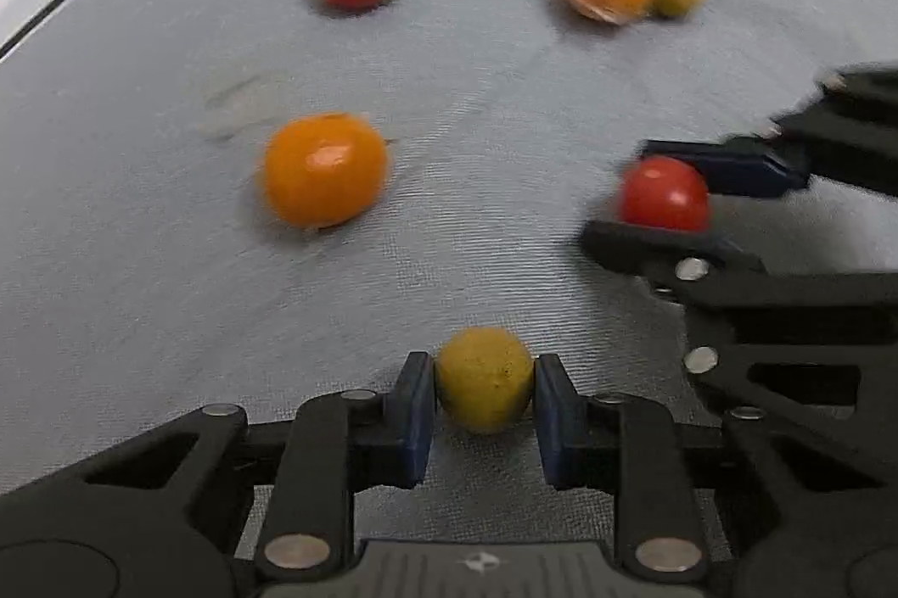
Prompt: Can I get the width of the orange fruit at (323, 171)?
Response: 3.9 cm.

Prompt: Of the orange fruit at (323, 171) and the small yellow-green fruit at (484, 366), which has the smaller depth?
Response: The small yellow-green fruit.

Prompt: The grey cloth at (64, 266) — depth?
Response: 18.3 cm.

